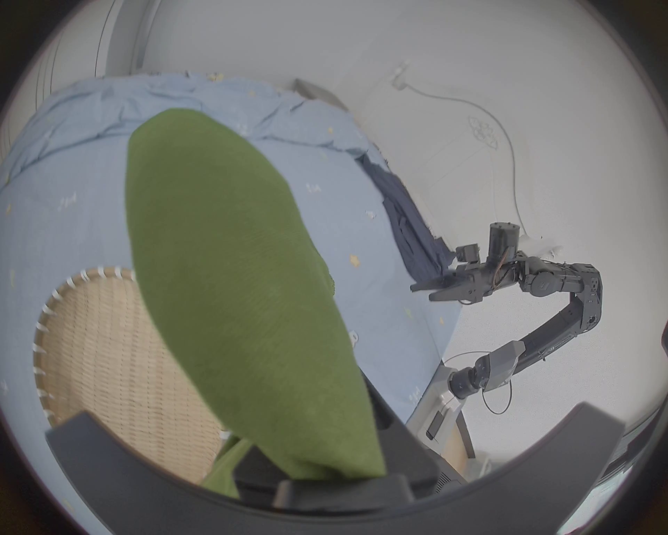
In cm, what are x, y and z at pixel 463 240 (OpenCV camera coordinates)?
(72.6, -15.5, 87.5)

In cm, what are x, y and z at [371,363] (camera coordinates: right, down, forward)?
(8.3, 21.2, 36.7)

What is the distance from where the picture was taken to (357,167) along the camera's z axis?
0.728 metres

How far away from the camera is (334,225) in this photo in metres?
0.484

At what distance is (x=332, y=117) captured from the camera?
2.230ft

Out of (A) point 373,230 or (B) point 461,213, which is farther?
(B) point 461,213

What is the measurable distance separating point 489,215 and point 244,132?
44.54 inches

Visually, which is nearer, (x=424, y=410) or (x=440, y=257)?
(x=424, y=410)

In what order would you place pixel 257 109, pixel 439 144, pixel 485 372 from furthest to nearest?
1. pixel 439 144
2. pixel 257 109
3. pixel 485 372

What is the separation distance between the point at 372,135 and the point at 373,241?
980 mm

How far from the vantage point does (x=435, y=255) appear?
804mm

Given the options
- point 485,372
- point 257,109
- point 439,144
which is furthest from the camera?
point 439,144

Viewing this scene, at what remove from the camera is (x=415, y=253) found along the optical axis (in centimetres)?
69.1

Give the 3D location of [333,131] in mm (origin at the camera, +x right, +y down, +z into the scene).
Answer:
(-3, -570, 643)

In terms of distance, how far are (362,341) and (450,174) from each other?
99.2 cm

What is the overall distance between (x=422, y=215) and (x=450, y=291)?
896 millimetres

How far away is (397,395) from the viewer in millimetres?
366

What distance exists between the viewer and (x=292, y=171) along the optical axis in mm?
478

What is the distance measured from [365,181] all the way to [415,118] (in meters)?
0.653

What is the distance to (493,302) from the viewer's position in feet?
2.593

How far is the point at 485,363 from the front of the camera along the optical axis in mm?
363

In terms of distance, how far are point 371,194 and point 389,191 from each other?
11.2cm

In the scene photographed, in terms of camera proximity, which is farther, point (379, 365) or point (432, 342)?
point (432, 342)
